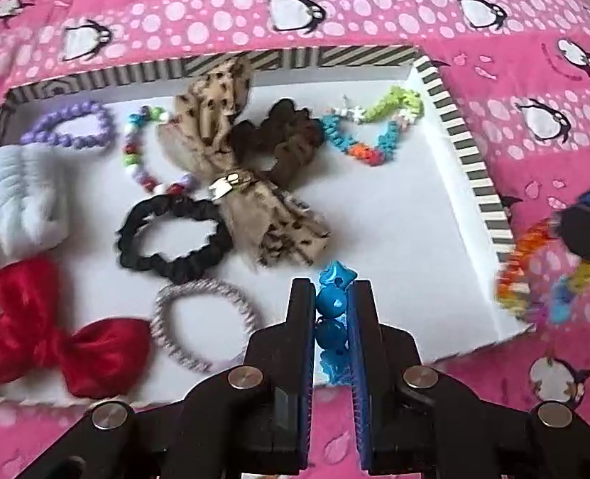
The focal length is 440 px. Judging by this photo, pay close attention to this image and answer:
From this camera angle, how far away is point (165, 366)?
22.9 centimetres

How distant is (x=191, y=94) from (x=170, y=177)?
0.058 meters

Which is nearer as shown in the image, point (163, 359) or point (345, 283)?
point (345, 283)

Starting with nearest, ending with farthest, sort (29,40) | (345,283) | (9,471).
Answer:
(345,283) < (9,471) < (29,40)

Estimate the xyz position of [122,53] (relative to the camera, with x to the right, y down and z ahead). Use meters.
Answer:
(-0.150, -0.154, 0.329)

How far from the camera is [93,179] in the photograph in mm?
278

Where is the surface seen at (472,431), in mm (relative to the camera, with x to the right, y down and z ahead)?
(29, 34, 65)

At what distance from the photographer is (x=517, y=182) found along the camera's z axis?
0.982 ft

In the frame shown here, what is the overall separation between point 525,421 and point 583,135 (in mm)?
359

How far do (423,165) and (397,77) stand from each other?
8.5cm

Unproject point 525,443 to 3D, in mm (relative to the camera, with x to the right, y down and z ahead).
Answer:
(40, 38, 65)

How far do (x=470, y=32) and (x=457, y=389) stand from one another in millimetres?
392

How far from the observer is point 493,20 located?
1.209 ft

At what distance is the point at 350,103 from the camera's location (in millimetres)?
319

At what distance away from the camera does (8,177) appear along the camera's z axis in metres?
0.230

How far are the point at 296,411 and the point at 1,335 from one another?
21.4 centimetres

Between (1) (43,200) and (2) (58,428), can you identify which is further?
(1) (43,200)

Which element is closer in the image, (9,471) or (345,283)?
(345,283)

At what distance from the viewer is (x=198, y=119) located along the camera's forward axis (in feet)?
0.848

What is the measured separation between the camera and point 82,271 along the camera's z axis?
250 mm

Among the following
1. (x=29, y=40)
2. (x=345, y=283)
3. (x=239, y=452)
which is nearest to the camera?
(x=239, y=452)

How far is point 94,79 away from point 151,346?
0.196 metres

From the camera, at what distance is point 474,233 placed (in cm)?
26.7
